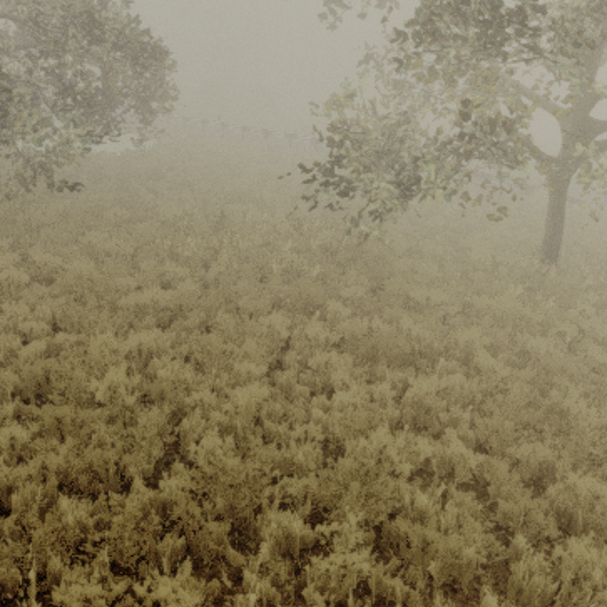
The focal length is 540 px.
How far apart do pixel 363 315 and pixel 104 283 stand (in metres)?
4.51

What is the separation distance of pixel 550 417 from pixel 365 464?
328 centimetres

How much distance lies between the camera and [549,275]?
38.4 feet

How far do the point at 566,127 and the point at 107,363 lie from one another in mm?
11268

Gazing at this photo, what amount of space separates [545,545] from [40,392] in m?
5.89

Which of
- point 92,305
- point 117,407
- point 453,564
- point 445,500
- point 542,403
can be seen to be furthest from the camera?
point 92,305

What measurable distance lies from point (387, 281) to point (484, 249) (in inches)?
145

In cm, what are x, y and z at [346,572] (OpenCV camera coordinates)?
(35, 219, 452)

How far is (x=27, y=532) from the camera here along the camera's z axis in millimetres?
4516

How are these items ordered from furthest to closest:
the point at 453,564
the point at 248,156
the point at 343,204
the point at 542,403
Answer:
the point at 248,156 → the point at 343,204 → the point at 542,403 → the point at 453,564

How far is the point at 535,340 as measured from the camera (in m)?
8.92

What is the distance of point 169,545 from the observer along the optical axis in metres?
4.64

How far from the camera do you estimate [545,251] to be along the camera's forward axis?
1343 cm

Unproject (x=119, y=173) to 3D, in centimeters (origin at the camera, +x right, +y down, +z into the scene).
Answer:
(-725, -515, 2044)

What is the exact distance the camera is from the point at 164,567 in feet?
14.6

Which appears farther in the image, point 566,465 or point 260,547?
point 566,465

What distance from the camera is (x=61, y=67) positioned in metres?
11.6

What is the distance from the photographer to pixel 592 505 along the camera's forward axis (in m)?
5.67

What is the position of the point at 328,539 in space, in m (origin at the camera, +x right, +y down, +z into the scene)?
(0.21, 2.10, 4.93)

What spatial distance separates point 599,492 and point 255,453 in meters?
3.44

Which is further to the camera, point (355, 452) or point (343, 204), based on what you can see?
point (343, 204)

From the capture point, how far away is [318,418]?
6747 millimetres
